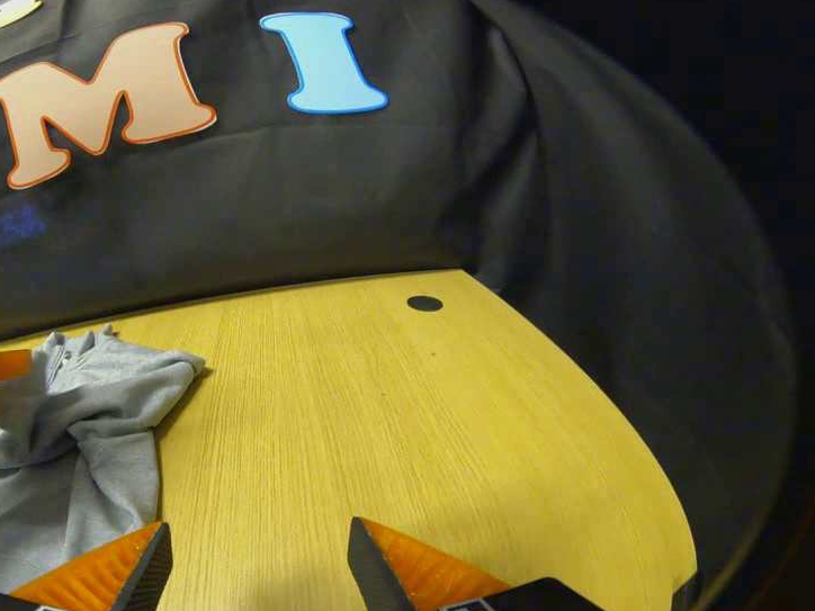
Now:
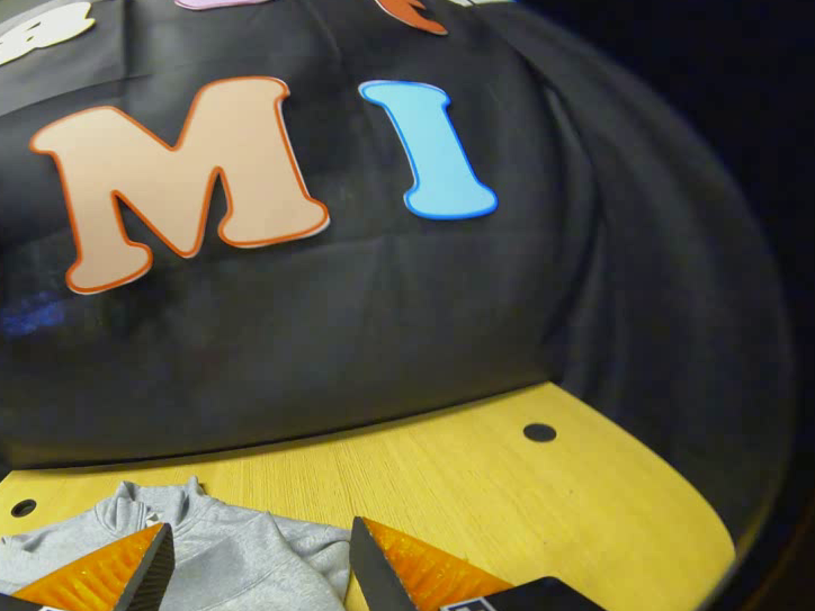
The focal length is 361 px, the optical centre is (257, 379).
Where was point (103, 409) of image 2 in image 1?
[40, 279]
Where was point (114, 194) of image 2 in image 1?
[43, 118]
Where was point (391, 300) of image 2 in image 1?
[268, 177]
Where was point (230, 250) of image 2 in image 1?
[131, 146]
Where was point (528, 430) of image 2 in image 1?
[413, 300]
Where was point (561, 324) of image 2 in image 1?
[470, 213]
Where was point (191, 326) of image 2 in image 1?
[103, 206]
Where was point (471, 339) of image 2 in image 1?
[356, 213]
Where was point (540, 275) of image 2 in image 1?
[439, 162]
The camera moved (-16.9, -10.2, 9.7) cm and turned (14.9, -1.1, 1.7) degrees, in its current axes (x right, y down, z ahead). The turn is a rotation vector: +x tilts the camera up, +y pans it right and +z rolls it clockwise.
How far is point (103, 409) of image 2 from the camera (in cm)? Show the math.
In image 1: (40, 279)
Lens distortion: too large to triangulate
Depth ≈ 53.4 cm
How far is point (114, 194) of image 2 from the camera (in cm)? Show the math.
In image 1: (43, 118)
Lens distortion: too large to triangulate
Depth ≈ 38.9 cm
